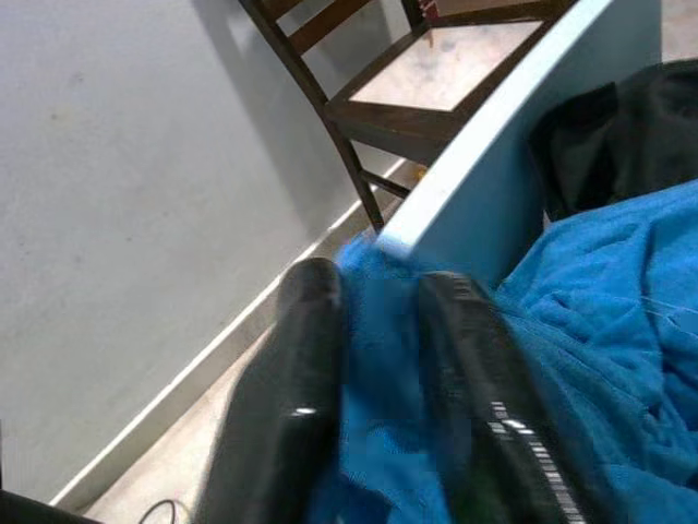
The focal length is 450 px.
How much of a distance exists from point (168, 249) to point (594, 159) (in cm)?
88.9

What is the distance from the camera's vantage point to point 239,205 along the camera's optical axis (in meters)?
1.035

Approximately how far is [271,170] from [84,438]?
0.759m

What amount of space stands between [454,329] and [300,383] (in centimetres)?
2.7

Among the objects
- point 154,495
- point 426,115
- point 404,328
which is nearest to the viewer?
point 404,328

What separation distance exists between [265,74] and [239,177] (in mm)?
233

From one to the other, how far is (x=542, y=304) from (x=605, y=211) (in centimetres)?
6.2

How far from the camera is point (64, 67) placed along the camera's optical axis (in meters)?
0.768

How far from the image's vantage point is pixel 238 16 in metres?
0.893

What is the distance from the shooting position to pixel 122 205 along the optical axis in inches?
34.95

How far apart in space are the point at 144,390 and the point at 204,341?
0.177 metres

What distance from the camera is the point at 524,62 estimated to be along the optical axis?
1.099 feet

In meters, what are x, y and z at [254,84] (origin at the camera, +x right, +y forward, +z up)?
(-0.215, 0.960, 0.380)

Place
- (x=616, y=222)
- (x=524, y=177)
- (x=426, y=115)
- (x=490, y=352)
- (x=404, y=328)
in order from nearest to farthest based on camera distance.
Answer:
(x=490, y=352) < (x=404, y=328) < (x=616, y=222) < (x=524, y=177) < (x=426, y=115)

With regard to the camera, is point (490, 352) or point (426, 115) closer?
point (490, 352)

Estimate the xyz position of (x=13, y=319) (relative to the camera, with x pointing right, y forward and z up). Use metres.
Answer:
(-0.659, 0.842, -0.121)

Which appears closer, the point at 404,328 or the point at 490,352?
the point at 490,352

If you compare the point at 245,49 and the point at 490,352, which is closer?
the point at 490,352

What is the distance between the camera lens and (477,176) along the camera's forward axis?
0.947ft

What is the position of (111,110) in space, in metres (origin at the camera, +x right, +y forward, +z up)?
(-0.457, 0.826, 0.278)

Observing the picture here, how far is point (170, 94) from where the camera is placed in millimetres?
870

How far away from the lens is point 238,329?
44.48 inches

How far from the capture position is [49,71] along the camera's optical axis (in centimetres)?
75.8
